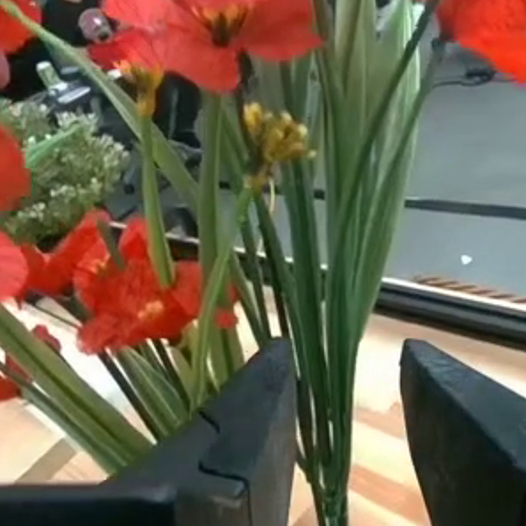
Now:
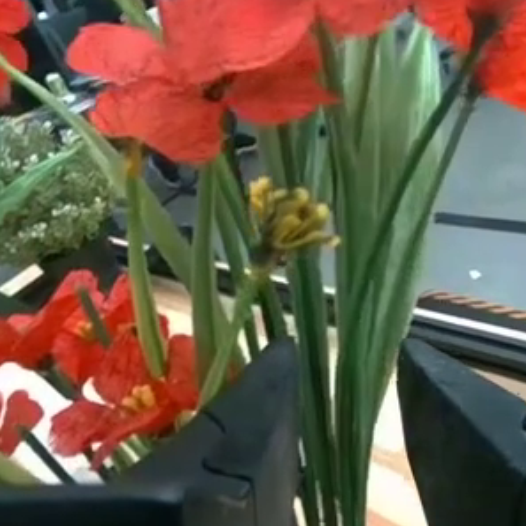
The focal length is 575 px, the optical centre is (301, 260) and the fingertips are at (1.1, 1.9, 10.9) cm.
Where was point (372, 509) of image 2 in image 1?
[357, 463]
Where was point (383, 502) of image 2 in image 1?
[368, 454]
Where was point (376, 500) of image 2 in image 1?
[360, 453]
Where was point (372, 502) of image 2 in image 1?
[360, 457]
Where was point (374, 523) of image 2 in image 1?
[359, 474]
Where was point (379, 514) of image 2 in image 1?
[364, 466]
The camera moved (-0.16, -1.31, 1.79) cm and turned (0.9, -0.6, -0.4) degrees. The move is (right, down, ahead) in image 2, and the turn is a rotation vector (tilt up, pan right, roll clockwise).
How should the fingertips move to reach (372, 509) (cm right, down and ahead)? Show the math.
Same point in image 1: (357, 463)
Lens distortion: small
Corrected for the turn = (357, 463) rotated by (-0.9, 0.6, 0.4) degrees = (362, 474)
Shift in y = 474 - 509 = -35 px
Pixels from centre = 474 - 260 = 214 px
Depth = (focal length × move down - pixels from centre × move ahead) / shift = (575 × (-1.31) - 214 × 1.79) / (-35) = (-753.25 - 383.06) / (-35) = -1136.31 / (-35) = 32.5 cm
Right of the camera = (x - centre x) × depth / focal length = (372 - 301) × 32.5 / 575 = 4.0 cm
Down from the camera = (y - centre y) × depth / focal length = (509 - 260) × 32.5 / 575 = 14.1 cm
From the fingertips = (right, down, depth) - fingertips = (4.0, 14.1, 32.5) - (1.1, 1.9, 10.9) = (2.9, 12.2, 21.6) cm
If I closed now, would that point be between the fingertips? no
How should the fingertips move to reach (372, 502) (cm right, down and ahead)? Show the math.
Same point in image 1: (360, 457)
Lens distortion: small
Corrected for the turn = (360, 457) rotated by (-0.9, 0.6, 0.4) degrees = (365, 468)
Shift in y = 468 - 502 = -34 px
Pixels from centre = 468 - 260 = 208 px
Depth = (focal length × move down - pixels from centre × move ahead) / shift = (575 × (-1.31) - 208 × 1.79) / (-34) = (-753.25 - 372.32) / (-34) = -1125.57 / (-34) = 33.1 cm
Right of the camera = (x - centre x) × depth / focal length = (372 - 301) × 33.1 / 575 = 4.1 cm
Down from the camera = (y - centre y) × depth / focal length = (502 - 260) × 33.1 / 575 = 13.9 cm
From the fingertips = (right, down, depth) - fingertips = (4.1, 13.9, 33.1) - (1.1, 1.9, 10.9) = (3.0, 12.0, 22.2) cm
If I closed now, would that point be between the fingertips? no
